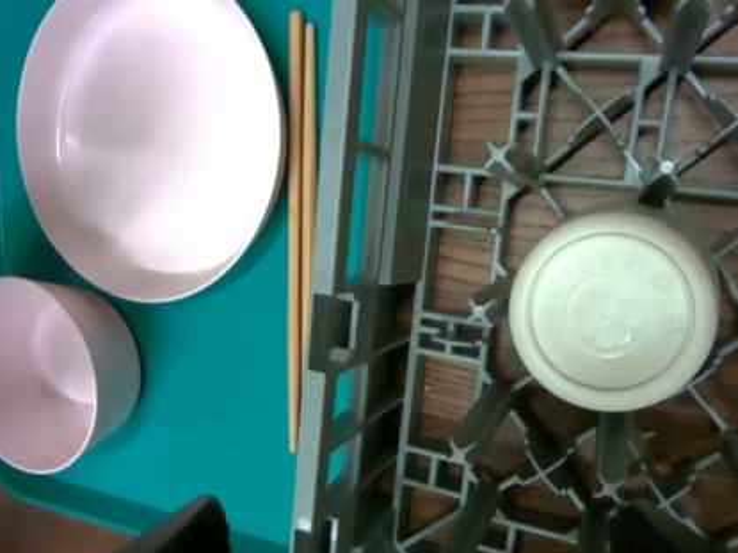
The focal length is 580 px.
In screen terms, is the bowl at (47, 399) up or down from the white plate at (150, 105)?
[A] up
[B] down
B
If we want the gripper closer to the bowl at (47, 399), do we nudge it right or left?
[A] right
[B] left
B
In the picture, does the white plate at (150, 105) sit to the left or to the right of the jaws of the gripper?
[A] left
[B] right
A
